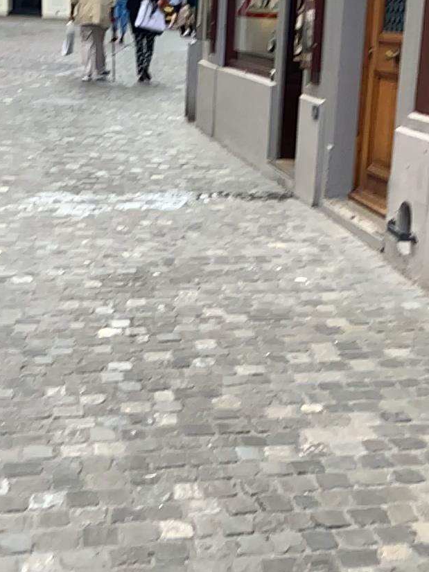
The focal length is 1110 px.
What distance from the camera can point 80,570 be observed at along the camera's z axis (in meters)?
2.63

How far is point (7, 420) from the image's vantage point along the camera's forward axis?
3.57 meters

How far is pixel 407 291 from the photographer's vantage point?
195 inches

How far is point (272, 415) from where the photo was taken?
3641 mm

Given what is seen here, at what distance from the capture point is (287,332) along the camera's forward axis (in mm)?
4406

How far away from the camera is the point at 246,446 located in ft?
11.2
